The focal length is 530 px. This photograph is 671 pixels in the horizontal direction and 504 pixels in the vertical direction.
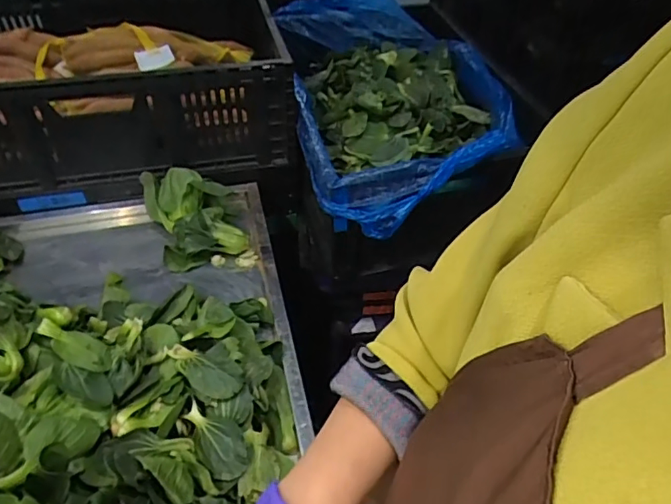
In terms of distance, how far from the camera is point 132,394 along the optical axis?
1.933ft

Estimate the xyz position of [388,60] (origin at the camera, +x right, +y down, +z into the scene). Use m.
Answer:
(0.104, -0.375, 1.034)

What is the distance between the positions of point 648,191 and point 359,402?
0.749 feet

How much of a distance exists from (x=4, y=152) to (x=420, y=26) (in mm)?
822

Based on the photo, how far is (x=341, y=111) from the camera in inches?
36.73

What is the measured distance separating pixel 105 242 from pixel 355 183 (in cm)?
43.5

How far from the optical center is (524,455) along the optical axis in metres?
0.207

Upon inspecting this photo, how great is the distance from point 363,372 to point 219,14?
878 mm

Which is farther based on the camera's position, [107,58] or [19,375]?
[107,58]

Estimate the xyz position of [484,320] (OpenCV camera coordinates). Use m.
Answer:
(0.074, 0.034, 0.262)

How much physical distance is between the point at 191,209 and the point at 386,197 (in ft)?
0.994

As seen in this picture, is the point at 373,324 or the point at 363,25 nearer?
the point at 373,324

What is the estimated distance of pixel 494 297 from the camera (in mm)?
258

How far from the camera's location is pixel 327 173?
740 mm

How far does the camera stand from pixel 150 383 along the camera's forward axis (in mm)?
609

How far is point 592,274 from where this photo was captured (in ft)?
0.716

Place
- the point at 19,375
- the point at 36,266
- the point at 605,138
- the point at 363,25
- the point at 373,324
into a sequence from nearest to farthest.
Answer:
the point at 605,138
the point at 19,375
the point at 36,266
the point at 373,324
the point at 363,25

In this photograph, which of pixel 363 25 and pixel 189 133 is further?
pixel 363 25

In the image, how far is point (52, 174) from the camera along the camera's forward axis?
2.741 ft

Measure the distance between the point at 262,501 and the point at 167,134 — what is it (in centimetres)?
65.3

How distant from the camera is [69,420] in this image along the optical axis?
526 mm

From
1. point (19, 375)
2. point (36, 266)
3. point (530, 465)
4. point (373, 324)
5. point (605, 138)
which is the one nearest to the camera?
point (530, 465)

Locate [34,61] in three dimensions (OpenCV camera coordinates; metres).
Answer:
(-0.498, -0.316, 0.877)
